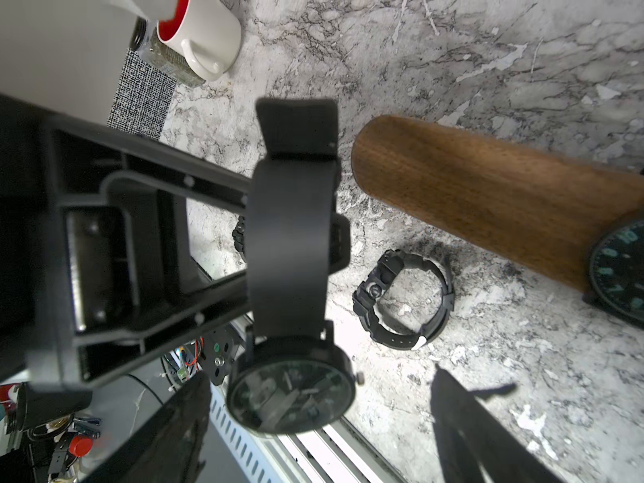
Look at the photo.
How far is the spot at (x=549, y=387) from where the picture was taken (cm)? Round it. 18
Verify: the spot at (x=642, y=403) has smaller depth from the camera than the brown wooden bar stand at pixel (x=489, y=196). No.
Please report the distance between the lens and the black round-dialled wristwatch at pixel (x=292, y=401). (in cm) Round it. 9
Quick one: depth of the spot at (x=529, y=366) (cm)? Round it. 19
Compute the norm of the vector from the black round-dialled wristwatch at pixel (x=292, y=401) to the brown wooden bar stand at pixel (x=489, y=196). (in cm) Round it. 12
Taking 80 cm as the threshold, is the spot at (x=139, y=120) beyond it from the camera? No.
